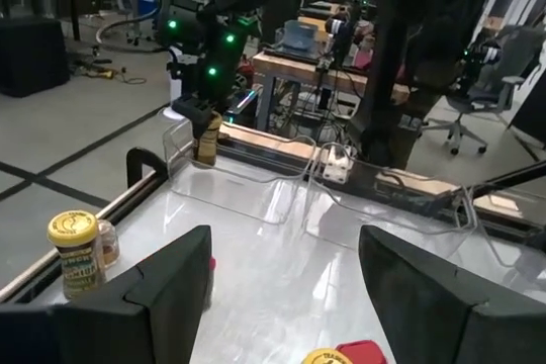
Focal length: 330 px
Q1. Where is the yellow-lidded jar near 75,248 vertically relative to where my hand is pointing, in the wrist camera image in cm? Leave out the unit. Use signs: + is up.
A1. -12.7

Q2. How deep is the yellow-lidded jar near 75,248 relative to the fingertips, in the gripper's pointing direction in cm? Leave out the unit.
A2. 20.7

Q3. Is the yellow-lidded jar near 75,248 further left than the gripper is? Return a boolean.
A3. True

